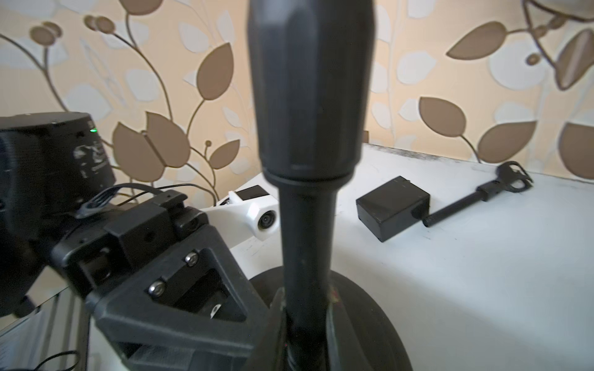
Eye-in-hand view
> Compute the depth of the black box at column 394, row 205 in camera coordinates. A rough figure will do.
Somewhere near 34 cm.
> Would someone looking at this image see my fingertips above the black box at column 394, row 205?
No.
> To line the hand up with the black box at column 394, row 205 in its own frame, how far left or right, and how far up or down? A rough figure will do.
It's 15 cm right and 10 cm down.
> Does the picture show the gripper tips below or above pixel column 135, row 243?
The gripper tips appear below pixel column 135, row 243 in the picture.
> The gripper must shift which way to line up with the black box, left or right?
Easy: right.
